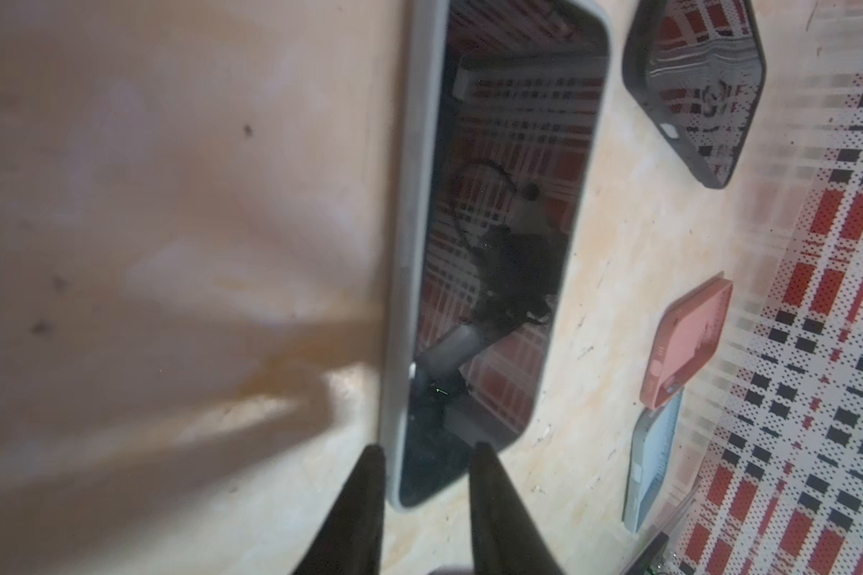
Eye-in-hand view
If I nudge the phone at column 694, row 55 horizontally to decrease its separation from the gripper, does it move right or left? left
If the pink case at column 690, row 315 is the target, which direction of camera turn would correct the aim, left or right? right
